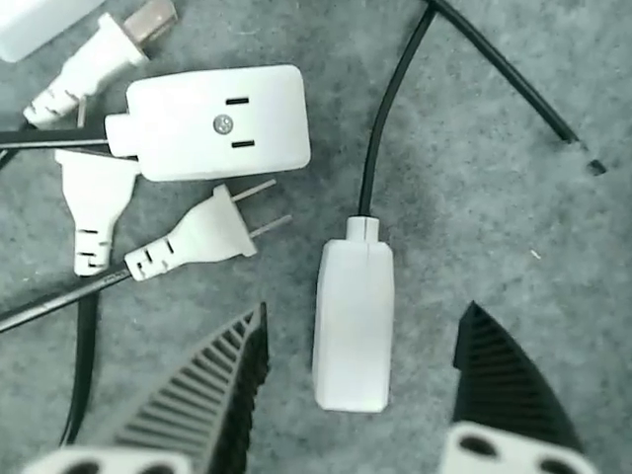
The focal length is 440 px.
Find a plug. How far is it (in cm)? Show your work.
Pixel: (202, 238)
Opposite edges: (199, 203), (213, 262)
Apparent span = √((213 - 199)² + (262 - 203)²) = 61 px
True span ≈ 1.9 cm
Distance = focal length · true span / apparent span = 440 · 1.9 / 61 = 13.7 cm
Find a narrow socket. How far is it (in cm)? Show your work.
Pixel: (355, 325)
Opposite edges: (348, 411), (360, 216)
Apparent span = √((360 - 348)² + (411 - 216)²) = 195 px
True span ≈ 5.9 cm
Distance = focal length · true span / apparent span = 440 · 5.9 / 195 = 13.3 cm
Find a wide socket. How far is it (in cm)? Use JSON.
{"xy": [213, 119], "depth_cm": 13.1}
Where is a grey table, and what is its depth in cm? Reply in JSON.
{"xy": [514, 227], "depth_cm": 16.5}
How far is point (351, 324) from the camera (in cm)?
13.3
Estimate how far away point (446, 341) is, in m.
0.163
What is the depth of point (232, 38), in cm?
14.7
